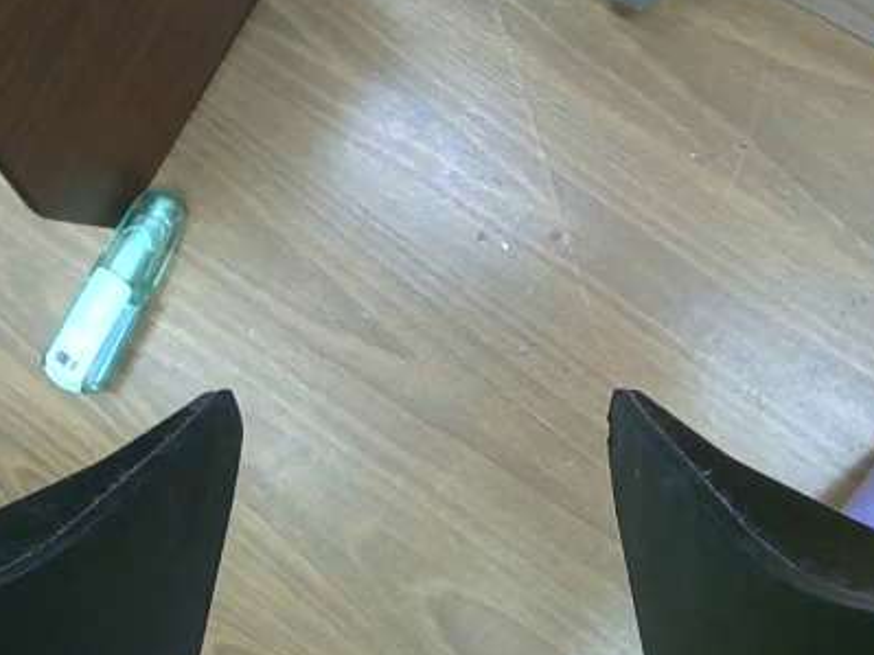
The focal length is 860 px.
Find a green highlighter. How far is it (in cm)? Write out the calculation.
Pixel: (95, 331)
Edges: (64, 389), (174, 194)
Span in the image = sqrt((174 - 64)^2 + (389 - 194)^2) = 224 px
Physical span ≈ 8.7 cm
Depth = focal length * physical span / span in the image = 860 * 8.7 / 224 = 33.4 cm
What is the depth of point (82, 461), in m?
0.345
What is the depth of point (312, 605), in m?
0.322
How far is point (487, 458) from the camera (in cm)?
31.1
